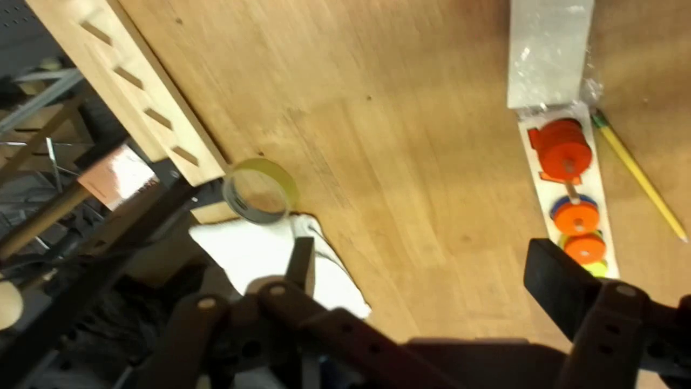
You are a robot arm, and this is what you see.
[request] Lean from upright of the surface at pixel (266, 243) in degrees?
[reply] 88
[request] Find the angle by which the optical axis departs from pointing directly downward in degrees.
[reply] 39
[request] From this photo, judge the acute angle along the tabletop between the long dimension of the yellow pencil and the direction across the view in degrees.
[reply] 44
